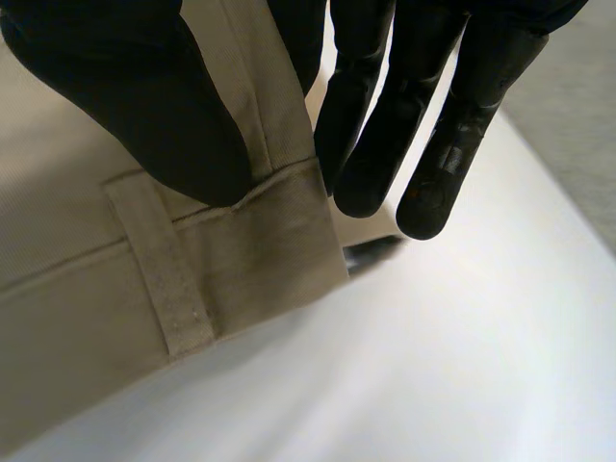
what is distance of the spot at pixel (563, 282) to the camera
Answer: 487 millimeters
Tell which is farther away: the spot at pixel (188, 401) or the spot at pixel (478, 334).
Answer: the spot at pixel (478, 334)
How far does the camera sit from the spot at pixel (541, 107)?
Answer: 569 millimeters
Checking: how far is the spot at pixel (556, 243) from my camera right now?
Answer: 510 millimeters
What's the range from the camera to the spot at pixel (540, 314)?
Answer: 445 millimeters
